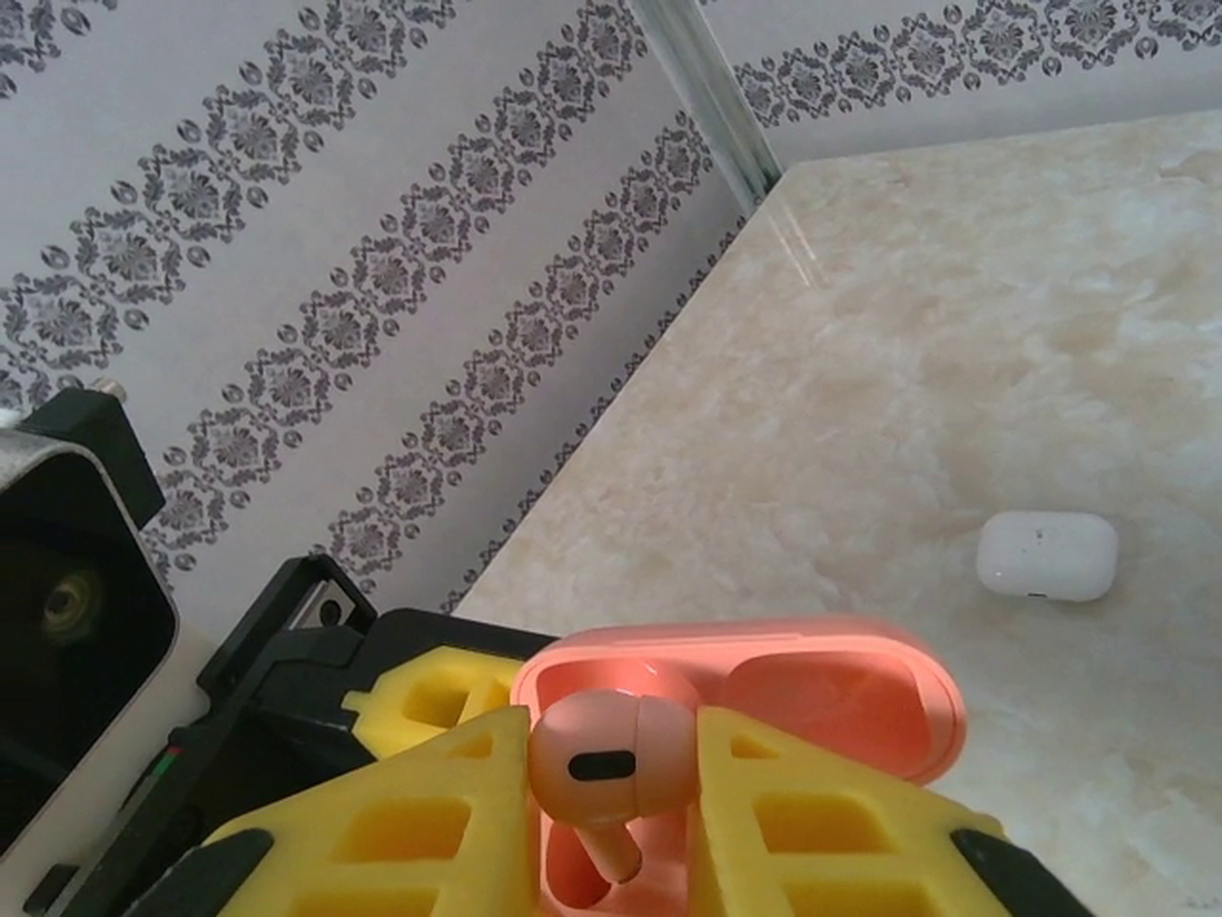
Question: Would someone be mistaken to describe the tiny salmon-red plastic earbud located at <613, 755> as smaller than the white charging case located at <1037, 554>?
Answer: no

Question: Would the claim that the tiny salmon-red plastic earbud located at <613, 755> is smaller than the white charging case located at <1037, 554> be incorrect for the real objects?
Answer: no

